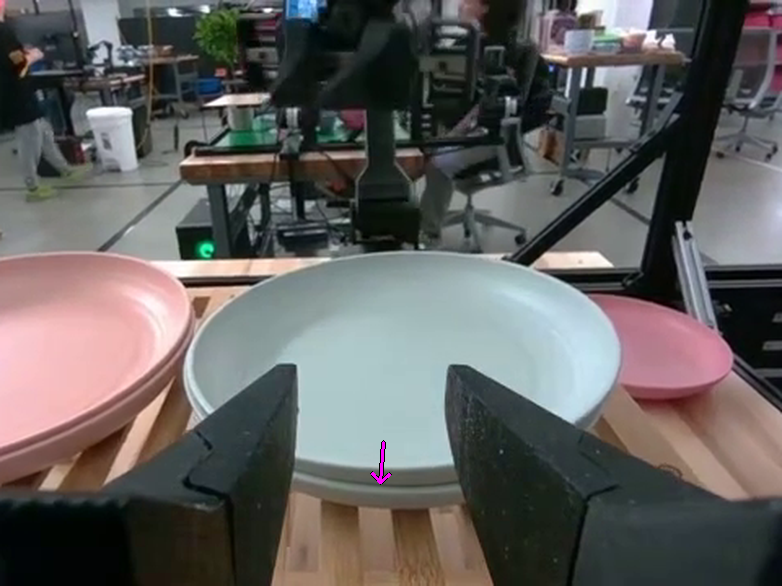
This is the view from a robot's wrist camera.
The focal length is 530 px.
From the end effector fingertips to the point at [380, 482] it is 7.4 centimeters.
